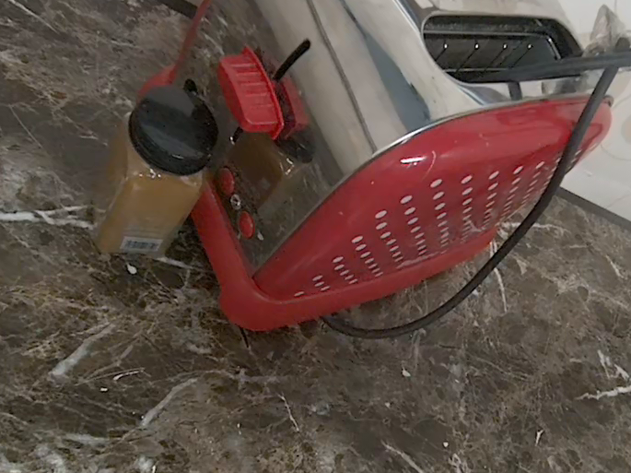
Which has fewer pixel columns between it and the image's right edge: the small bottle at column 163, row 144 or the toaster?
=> The toaster
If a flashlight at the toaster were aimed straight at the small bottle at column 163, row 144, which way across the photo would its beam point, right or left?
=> Left
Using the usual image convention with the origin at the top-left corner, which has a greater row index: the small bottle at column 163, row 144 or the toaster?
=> The small bottle
